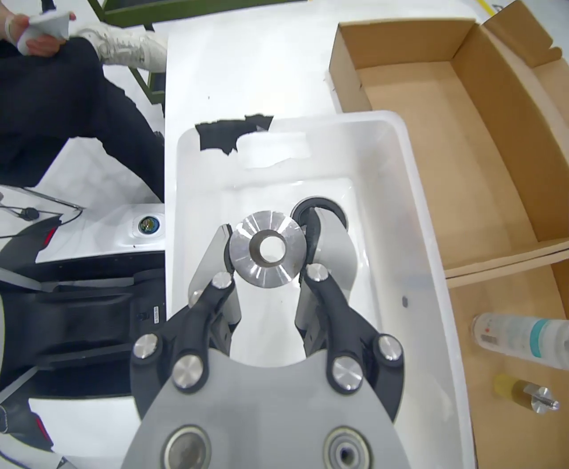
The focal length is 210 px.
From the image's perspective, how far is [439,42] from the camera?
284 mm

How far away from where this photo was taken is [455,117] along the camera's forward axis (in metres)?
0.285

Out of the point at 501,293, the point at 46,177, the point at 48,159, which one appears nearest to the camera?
the point at 501,293

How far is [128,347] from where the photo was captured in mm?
506

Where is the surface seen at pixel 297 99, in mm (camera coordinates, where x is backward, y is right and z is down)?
(-309, 27, -183)

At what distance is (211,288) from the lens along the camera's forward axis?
0.084 m

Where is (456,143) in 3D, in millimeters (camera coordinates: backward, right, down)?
(-275, 242, -109)

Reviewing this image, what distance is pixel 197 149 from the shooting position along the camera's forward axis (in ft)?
0.646

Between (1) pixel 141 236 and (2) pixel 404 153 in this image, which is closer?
(2) pixel 404 153

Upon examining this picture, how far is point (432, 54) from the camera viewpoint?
0.992 ft

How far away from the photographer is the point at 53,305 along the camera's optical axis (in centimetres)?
46.6

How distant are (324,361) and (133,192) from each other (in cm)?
107.6

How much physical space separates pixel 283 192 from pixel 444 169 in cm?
21.2

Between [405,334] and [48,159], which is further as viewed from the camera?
[48,159]

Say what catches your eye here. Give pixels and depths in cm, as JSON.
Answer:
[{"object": "metal disc", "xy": [256, 272], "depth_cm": 10.5}]

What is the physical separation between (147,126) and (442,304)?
2.238 feet

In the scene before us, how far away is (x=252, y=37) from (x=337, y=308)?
0.445m

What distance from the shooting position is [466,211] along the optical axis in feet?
0.817
